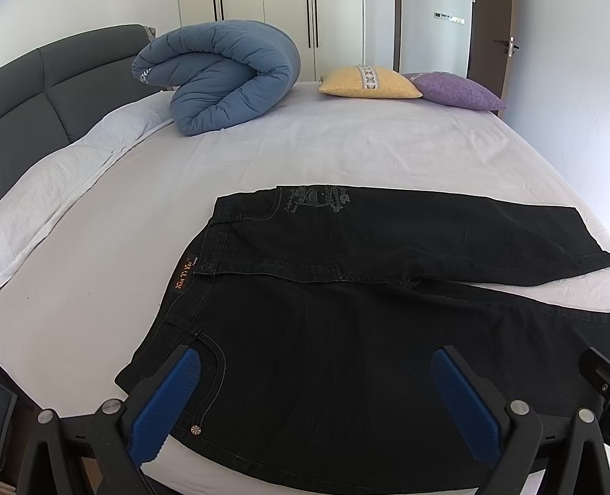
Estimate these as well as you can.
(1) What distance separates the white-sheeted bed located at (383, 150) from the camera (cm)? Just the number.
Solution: 72.8
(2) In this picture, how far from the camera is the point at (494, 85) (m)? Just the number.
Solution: 2.497
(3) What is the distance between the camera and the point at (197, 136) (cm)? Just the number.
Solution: 93.3
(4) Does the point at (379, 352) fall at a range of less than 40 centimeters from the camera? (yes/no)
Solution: yes
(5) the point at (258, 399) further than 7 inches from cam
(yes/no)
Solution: yes
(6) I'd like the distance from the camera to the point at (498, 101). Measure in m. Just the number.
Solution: 1.065
